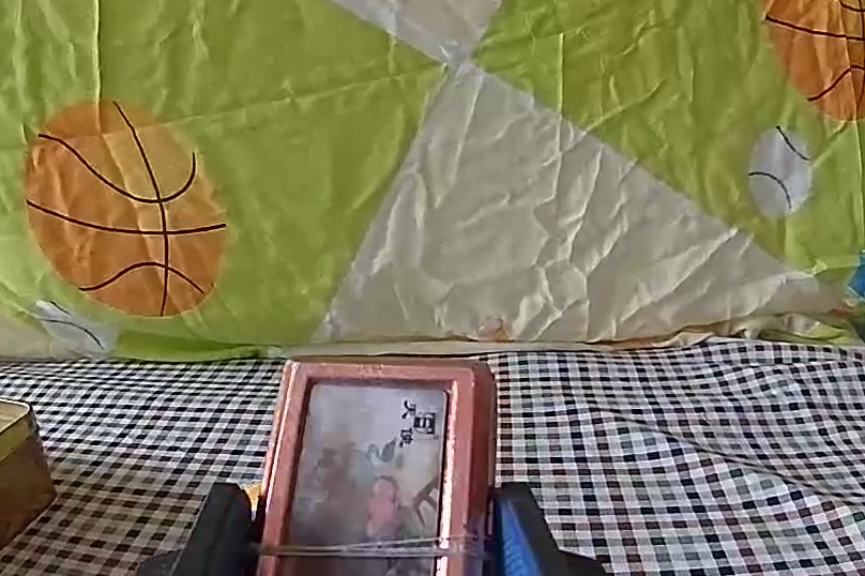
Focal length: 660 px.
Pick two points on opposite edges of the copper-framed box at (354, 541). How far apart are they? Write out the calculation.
Real size ≈ 3.9 cm
Endpoints: (262, 527), (484, 562)
Apparent size = √((484 − 262)² + (562 − 527)²) = 225 px
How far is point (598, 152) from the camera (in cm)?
41.9
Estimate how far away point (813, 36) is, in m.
0.38
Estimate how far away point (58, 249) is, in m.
0.45
